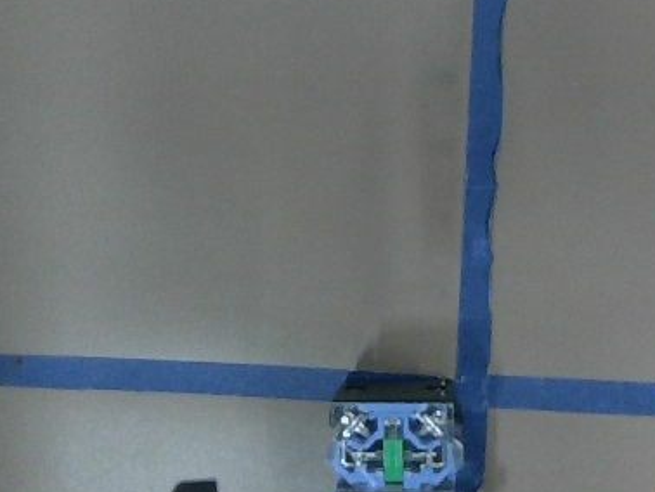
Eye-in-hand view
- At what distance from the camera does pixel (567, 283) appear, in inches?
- 9.0 inches
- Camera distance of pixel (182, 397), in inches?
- 9.7 inches
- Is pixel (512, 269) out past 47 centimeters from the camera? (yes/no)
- No
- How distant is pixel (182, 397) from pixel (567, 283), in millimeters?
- 119 millimeters
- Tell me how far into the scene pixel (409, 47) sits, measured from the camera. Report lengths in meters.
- 0.228 meters
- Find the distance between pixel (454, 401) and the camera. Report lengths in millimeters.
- 235 millimeters
